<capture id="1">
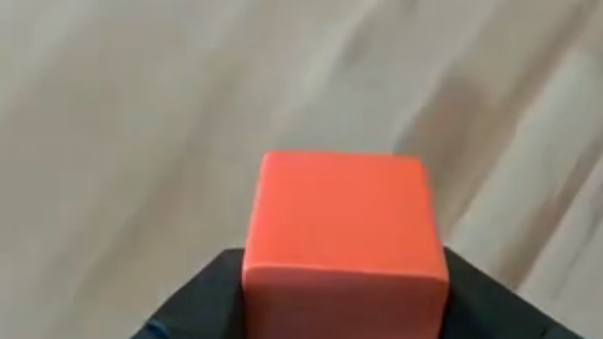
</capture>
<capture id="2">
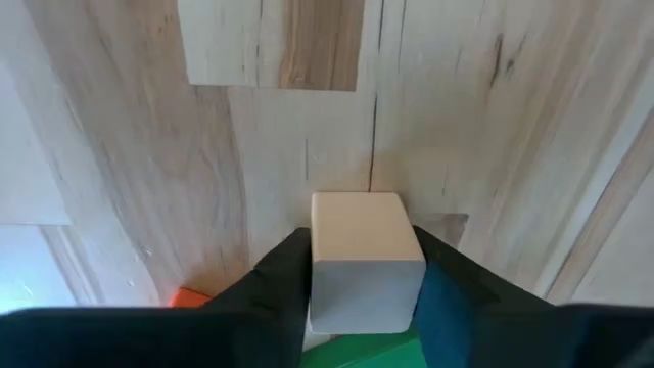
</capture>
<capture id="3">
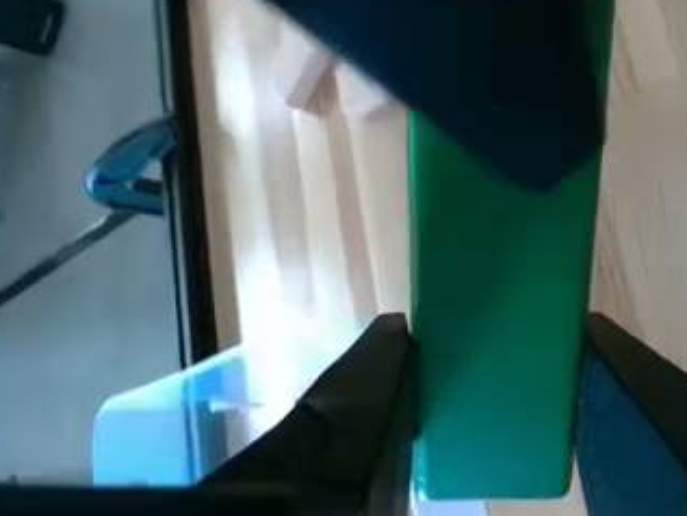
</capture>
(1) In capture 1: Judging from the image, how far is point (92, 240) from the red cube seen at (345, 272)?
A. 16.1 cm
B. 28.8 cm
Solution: A. 16.1 cm
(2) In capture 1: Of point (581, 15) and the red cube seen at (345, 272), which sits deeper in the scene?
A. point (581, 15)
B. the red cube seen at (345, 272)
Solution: A. point (581, 15)
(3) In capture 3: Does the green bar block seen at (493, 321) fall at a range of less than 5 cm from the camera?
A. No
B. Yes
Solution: A. No
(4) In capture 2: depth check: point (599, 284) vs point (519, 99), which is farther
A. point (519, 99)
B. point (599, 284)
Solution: B. point (599, 284)
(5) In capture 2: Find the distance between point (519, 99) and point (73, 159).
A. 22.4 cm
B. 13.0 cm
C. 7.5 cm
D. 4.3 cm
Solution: B. 13.0 cm
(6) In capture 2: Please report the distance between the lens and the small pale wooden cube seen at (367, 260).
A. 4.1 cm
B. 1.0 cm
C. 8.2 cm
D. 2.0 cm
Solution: C. 8.2 cm
